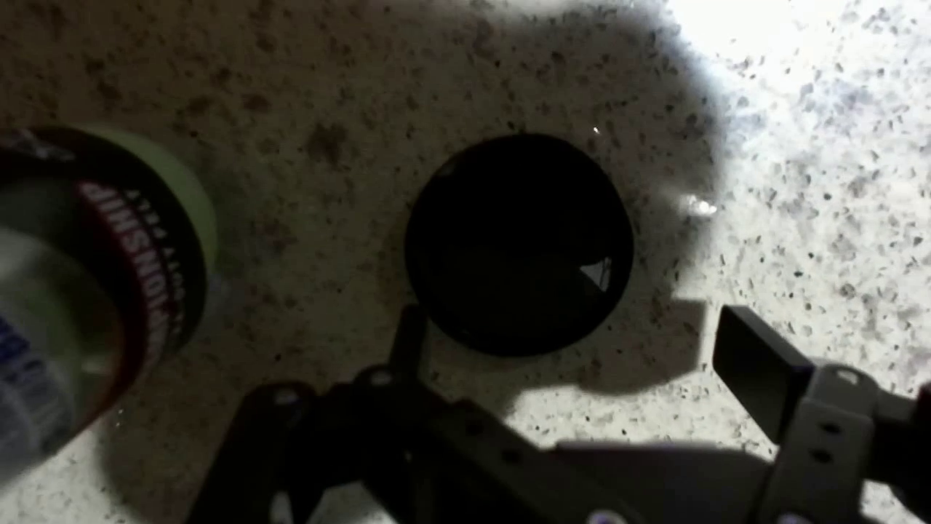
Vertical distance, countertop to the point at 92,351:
0.083 m
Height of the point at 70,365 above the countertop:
0.089 m
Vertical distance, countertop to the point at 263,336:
0.000 m
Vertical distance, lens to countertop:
0.181 m
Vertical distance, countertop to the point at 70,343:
0.087 m
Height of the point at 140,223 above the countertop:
0.065 m
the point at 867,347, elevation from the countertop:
0.000 m
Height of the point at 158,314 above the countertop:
0.068 m
